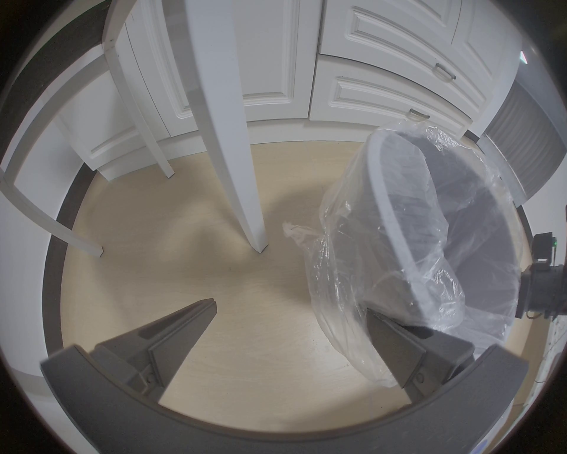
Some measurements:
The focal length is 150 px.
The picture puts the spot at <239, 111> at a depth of 79mm.
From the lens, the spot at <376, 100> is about 318mm away.
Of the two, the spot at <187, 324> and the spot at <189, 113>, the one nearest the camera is the spot at <187, 324>.
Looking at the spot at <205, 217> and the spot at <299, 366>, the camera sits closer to the spot at <299, 366>.
